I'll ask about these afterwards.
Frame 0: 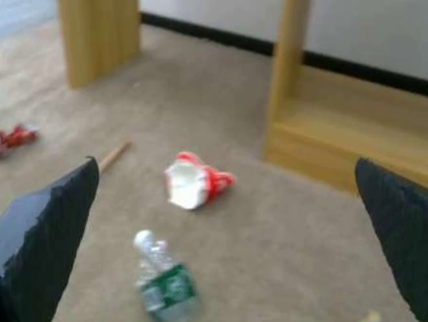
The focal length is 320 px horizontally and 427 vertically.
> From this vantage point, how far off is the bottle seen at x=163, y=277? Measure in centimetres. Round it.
51 cm
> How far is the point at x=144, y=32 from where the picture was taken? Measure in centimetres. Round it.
148 cm
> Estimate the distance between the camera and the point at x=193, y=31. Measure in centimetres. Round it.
147 cm
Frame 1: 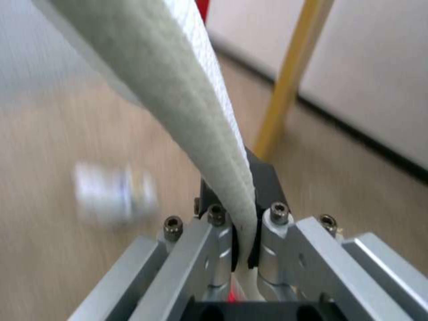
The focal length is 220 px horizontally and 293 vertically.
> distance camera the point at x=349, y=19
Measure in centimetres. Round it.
86 cm
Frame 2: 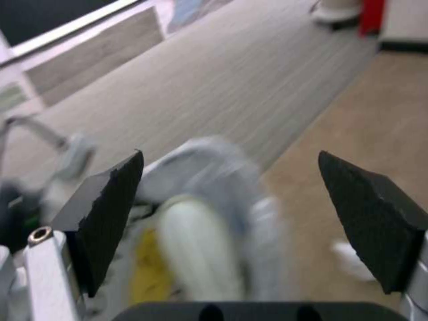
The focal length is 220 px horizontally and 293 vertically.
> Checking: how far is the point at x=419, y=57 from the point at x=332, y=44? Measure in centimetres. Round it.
43 cm
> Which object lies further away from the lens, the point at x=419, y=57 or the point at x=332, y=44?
the point at x=332, y=44
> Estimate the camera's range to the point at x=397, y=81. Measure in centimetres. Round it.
90 cm
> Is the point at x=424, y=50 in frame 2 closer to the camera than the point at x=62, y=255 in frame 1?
no
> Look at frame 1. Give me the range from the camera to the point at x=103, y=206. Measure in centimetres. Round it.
37 cm
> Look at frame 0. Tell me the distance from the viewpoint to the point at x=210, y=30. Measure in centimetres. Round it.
144 cm
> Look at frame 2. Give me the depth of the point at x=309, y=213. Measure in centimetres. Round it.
62 cm
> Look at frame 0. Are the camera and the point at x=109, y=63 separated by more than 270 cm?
no
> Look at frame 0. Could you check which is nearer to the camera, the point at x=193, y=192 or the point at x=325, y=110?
the point at x=193, y=192
